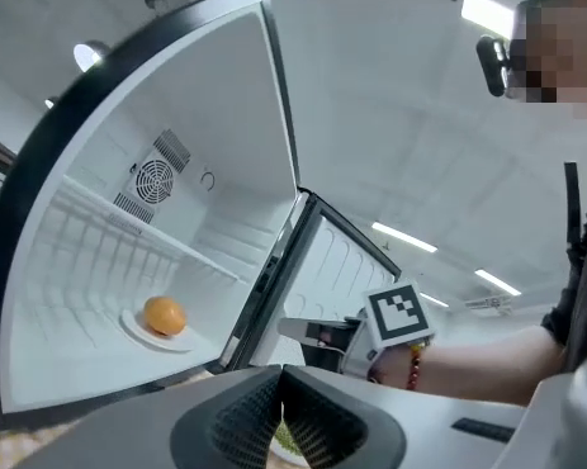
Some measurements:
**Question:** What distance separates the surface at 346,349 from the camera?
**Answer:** about 0.182m

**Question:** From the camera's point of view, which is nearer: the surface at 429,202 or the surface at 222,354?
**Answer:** the surface at 222,354

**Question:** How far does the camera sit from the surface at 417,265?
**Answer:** about 4.887m

